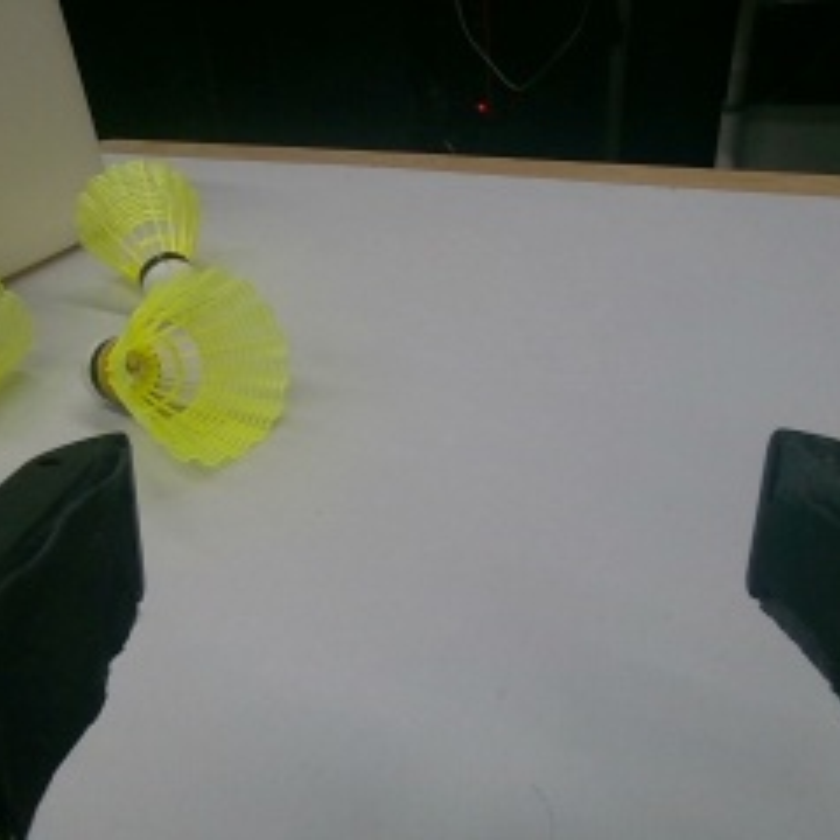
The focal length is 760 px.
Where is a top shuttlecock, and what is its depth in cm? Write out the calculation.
Location: (138, 201)
Edges: (78, 224), (197, 224)
Size in pixels = 197 - 78 = 119 px
Actual size ≈ 5.8 cm
Distance from the camera = focal length · actual size / size in pixels = 760 · 5.8 / 119 = 37.0 cm
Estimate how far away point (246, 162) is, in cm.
57.5
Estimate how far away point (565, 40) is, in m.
1.689
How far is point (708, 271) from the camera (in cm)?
34.0
